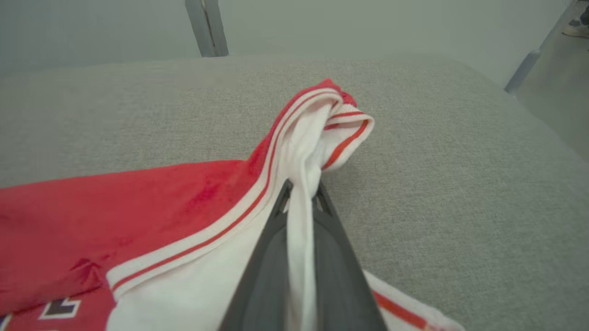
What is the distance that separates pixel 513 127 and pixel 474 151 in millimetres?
73

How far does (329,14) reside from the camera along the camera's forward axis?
56.2 cm

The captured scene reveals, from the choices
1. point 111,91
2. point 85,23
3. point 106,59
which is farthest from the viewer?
point 106,59

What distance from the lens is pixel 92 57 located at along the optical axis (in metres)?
0.580

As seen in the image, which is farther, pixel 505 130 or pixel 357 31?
pixel 357 31

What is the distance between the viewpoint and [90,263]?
0.120m

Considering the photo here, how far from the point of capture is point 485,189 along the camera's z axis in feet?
0.566

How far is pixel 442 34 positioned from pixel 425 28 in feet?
0.186

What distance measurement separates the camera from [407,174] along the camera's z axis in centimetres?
18.0

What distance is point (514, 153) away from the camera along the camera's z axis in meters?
0.200

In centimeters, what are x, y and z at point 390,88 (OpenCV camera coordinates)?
(11.2, -8.8, 26.4)

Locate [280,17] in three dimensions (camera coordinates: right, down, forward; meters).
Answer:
(-0.034, -0.368, 0.563)

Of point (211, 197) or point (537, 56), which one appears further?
point (537, 56)

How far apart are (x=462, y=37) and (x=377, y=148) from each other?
0.664 meters

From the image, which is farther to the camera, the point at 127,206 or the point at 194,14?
the point at 194,14

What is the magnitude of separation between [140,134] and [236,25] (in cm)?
49.5

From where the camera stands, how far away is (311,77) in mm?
276

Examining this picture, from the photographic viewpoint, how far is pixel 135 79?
0.903ft

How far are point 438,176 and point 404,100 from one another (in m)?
0.106

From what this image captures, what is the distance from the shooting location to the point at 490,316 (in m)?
0.119

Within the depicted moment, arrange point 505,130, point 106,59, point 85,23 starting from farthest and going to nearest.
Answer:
point 106,59
point 85,23
point 505,130

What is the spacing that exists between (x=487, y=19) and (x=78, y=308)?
907 mm

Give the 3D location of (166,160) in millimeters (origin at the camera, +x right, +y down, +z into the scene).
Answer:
(-103, -3, 181)
